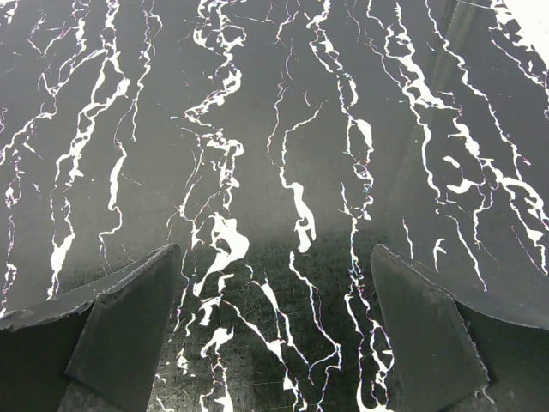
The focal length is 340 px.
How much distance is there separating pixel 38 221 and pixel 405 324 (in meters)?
0.278

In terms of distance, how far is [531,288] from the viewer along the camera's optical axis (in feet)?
0.625

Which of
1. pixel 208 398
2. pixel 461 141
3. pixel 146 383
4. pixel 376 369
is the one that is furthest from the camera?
pixel 461 141

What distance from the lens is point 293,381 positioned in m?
0.186

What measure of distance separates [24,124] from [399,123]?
1.081ft

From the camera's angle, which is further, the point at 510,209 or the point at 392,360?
the point at 510,209

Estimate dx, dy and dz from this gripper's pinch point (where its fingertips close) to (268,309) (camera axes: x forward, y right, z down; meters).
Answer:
(0.056, -0.004, 0.041)

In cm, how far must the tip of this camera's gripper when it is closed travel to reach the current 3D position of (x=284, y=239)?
7.4

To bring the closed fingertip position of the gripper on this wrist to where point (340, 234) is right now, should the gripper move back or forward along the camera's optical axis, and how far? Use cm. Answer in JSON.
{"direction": "forward", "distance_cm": 7.1}

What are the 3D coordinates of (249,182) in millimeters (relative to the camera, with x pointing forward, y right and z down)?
(247, -21, -20)

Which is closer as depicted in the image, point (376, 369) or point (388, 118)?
point (376, 369)

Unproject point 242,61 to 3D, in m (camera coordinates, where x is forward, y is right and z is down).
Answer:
(0.304, -0.032, -0.135)

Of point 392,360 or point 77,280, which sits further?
point 77,280

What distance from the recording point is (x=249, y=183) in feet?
0.808

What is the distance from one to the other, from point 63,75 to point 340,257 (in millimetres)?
321

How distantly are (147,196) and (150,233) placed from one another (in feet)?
0.102

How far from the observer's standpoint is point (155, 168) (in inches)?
10.36

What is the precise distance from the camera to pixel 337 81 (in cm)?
27.8

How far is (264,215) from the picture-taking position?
23.3 cm

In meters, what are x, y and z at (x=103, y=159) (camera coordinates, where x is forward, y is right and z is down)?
(0.275, -0.144, -0.042)

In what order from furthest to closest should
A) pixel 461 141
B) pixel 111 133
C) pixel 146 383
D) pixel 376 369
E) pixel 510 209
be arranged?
pixel 111 133, pixel 461 141, pixel 510 209, pixel 376 369, pixel 146 383

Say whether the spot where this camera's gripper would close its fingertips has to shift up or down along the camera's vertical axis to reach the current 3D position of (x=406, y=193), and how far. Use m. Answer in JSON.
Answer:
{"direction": "up", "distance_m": 0.030}

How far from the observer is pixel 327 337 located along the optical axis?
194mm

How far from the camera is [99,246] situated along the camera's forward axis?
23.9 cm

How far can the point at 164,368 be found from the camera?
0.095 m

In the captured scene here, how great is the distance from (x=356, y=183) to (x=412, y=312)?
0.164 m

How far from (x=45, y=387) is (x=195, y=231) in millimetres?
184
